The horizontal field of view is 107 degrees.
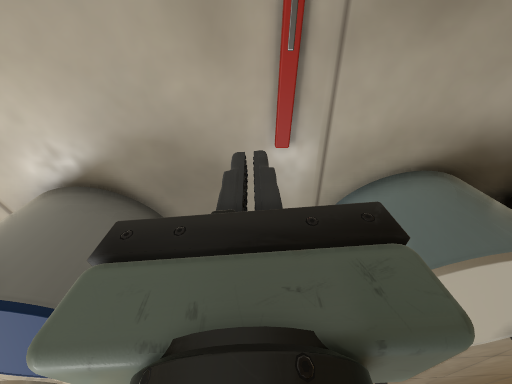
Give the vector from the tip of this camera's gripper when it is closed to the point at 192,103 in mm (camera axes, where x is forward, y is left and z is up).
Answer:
(100, 82, 96)

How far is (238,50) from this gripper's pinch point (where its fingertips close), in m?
0.159

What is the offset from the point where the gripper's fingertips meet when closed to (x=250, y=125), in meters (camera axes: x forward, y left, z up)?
(0.120, 0.003, 0.073)

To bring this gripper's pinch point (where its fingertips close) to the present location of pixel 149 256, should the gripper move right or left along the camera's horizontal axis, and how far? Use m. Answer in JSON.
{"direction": "left", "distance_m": 0.031}

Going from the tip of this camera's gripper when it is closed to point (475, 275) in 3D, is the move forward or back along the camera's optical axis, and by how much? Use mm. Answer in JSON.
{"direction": "forward", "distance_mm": 48}

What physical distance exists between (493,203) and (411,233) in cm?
13.3

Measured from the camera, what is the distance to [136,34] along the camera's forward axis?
21.7 cm

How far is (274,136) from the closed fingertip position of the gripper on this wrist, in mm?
148

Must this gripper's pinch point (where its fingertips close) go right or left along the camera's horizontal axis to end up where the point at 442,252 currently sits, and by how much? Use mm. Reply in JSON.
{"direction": "right", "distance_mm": 222}

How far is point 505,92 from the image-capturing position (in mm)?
263

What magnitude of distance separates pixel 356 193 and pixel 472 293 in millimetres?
188

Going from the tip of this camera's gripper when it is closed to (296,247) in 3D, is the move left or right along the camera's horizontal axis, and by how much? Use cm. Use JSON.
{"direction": "right", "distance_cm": 1.8}

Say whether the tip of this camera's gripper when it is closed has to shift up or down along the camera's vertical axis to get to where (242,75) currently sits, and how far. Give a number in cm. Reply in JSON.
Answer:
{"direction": "up", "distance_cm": 12.3}

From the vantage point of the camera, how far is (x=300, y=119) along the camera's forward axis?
0.914ft

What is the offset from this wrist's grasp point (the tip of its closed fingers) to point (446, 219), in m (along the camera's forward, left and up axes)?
(0.085, -0.251, -0.061)

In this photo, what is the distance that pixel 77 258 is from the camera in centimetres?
24.9

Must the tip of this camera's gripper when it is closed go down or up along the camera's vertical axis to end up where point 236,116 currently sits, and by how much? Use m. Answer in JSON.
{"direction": "up", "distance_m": 0.083}

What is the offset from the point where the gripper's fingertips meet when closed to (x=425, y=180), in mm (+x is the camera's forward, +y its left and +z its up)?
(149, -281, -7)

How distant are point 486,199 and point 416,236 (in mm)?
134

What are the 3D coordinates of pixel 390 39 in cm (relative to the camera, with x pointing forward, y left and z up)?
(22.5, -15.9, 18.0)
